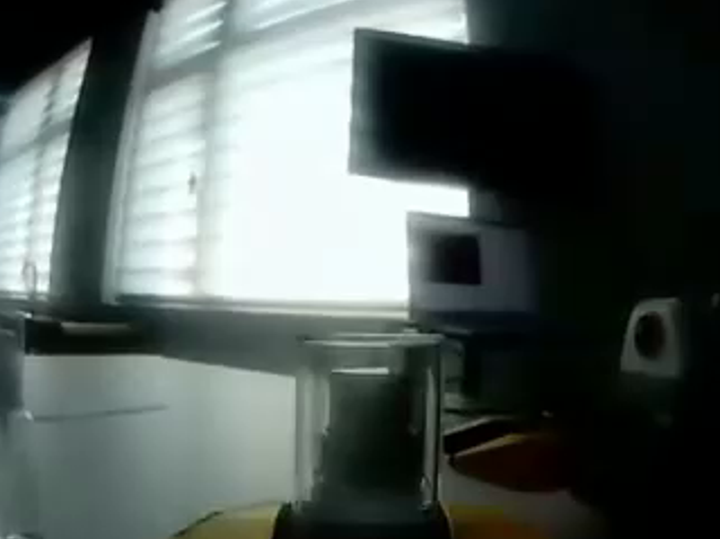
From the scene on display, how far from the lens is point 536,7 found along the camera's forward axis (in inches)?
48.99

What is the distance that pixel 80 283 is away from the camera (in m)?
2.19

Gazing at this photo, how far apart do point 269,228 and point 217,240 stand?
25.6cm

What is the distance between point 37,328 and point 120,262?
23.35 inches

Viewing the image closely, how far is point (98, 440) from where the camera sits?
39.5 centimetres

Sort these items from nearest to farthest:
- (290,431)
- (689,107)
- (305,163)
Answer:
(290,431) < (689,107) < (305,163)

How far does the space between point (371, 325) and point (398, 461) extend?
1.39m

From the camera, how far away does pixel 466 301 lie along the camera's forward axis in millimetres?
1046

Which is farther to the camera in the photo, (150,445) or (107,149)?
(107,149)

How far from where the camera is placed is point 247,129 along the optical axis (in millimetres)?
1842

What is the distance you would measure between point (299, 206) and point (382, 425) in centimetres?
161.0

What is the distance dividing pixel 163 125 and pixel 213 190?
1.825 feet

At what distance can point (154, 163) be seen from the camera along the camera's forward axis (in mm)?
2077

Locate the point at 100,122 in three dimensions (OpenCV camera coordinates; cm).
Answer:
(-145.3, -86.2, 234.3)

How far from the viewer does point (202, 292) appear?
5.988ft

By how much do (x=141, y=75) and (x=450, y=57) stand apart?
192.6 cm

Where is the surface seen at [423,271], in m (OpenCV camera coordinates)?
(0.136, 0.004, 1.028)

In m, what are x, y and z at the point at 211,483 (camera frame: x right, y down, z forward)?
(-0.113, 0.161, 0.324)

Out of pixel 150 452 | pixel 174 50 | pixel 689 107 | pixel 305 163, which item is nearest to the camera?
pixel 150 452

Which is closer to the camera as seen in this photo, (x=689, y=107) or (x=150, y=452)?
(x=150, y=452)

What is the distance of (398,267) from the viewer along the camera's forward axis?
4.822 feet

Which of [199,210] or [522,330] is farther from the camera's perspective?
[199,210]

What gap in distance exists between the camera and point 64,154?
2.49 m
